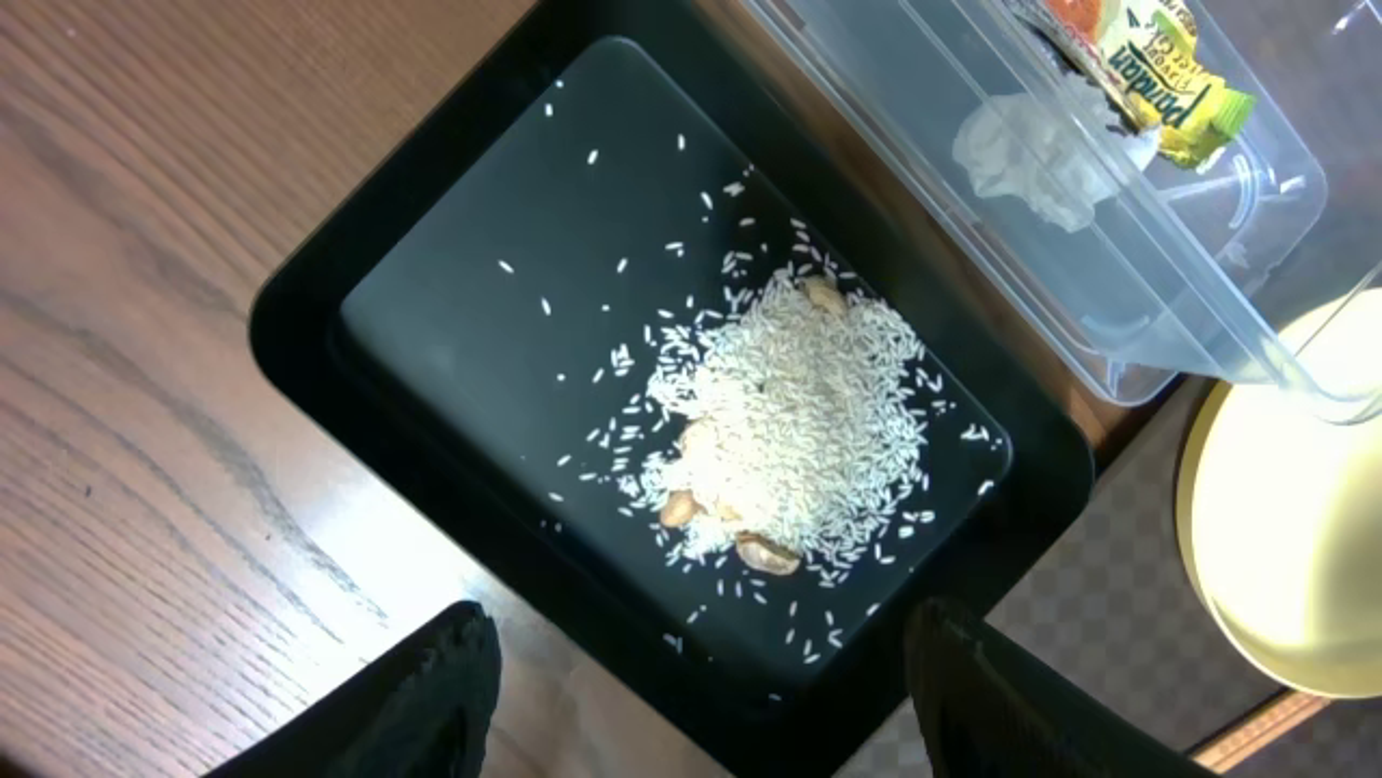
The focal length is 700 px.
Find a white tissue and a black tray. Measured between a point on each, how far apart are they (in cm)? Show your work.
White tissue: pixel (1024, 152), depth ≈ 23.3 cm
Black tray: pixel (411, 344), depth ≈ 27.1 cm
Offset in the image plane ≈ 22.8 cm
Depth offset = 27.1 − 23.3 = 3.8 cm
Straight-line distance = √(offset in the image plane² + depth offset²) = √(22.8² + 3.8²) = 23.1 cm
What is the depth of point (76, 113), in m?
0.252
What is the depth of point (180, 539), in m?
0.270
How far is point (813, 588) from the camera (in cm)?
30.2
